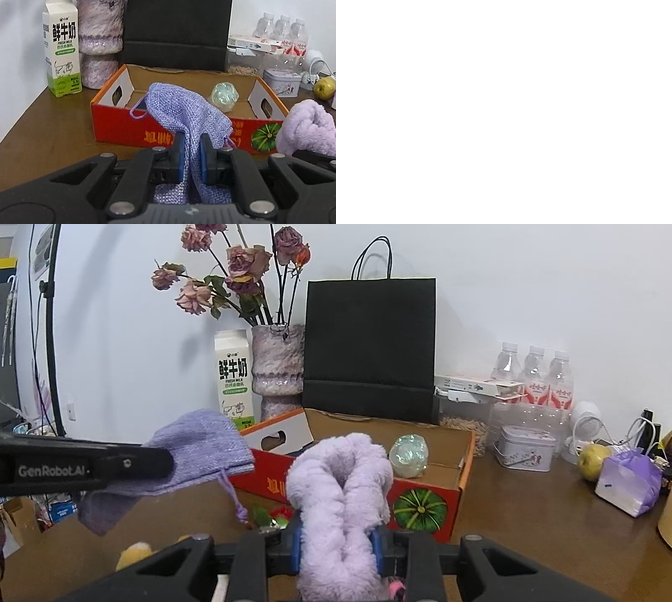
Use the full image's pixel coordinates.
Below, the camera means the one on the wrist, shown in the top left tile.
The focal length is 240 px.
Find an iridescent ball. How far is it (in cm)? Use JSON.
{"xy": [224, 94], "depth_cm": 50.5}
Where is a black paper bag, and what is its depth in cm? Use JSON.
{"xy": [179, 17], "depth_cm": 56.2}
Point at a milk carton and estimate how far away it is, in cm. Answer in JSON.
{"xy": [62, 45], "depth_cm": 48.3}
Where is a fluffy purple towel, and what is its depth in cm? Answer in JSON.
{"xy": [311, 133], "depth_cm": 18.2}
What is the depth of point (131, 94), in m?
0.56
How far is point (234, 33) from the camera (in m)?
0.72
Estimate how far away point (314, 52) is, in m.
0.73
